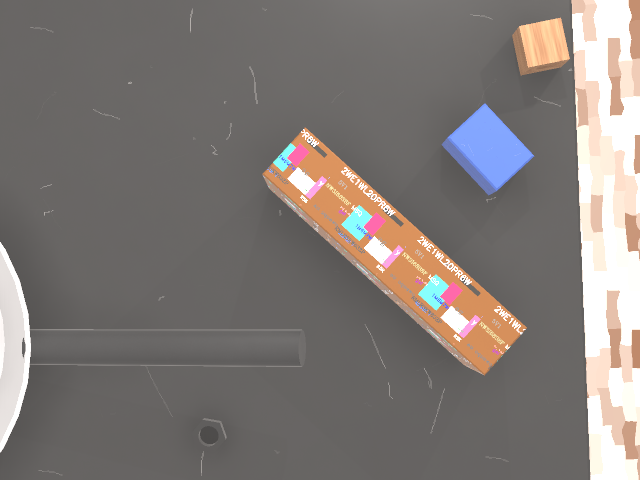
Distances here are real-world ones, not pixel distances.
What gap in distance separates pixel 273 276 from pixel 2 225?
179 millimetres

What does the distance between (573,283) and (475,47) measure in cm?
16.7

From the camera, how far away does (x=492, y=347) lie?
25.65 inches

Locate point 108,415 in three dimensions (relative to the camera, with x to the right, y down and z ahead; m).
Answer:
(-0.136, 0.113, 0.743)

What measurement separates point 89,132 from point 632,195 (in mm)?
1039

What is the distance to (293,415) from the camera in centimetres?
74.3

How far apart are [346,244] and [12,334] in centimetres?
22.7

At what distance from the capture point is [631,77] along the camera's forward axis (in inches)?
63.60

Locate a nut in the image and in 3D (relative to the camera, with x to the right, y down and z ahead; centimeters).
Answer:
[199, 441], at (-7.7, 12.8, 73.2)

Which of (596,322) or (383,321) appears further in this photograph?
(596,322)

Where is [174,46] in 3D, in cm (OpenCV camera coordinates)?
(-9.5, -12.7, 75.3)

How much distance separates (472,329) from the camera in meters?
0.65

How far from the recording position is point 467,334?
25.66 inches

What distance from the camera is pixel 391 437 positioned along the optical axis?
2.435 feet

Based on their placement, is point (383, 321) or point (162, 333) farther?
point (383, 321)

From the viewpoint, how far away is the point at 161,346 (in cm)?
68.5

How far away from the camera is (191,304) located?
74.6cm
